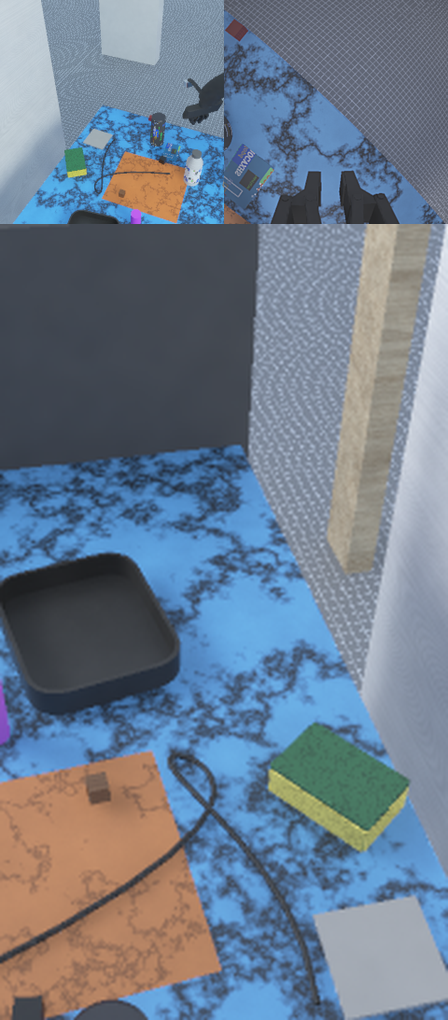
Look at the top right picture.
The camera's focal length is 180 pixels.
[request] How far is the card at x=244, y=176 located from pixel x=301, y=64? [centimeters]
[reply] 72.0 cm
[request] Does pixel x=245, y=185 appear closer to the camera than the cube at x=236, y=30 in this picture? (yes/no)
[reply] no
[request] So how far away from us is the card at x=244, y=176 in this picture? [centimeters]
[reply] 20.1 cm
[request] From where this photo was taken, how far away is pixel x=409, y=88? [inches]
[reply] 36.3 in
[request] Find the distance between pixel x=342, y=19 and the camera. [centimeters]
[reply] 85.6 cm
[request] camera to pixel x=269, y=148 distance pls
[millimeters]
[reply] 204 mm
